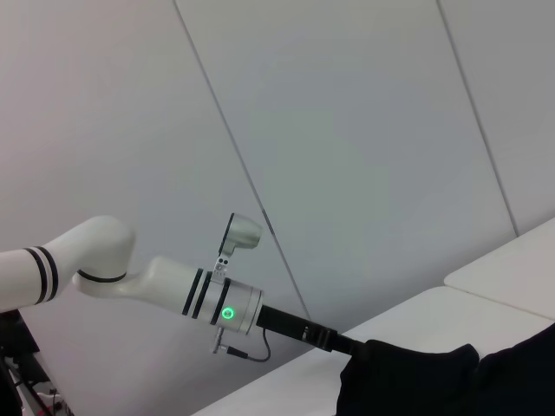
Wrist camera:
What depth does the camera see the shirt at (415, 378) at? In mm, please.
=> 583 mm.
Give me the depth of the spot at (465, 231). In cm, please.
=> 91.0 cm.
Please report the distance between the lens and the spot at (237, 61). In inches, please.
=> 31.0 in.
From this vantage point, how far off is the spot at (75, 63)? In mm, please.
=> 737 mm.
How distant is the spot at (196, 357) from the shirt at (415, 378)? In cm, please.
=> 38.5 cm.
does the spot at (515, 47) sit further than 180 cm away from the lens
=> No.
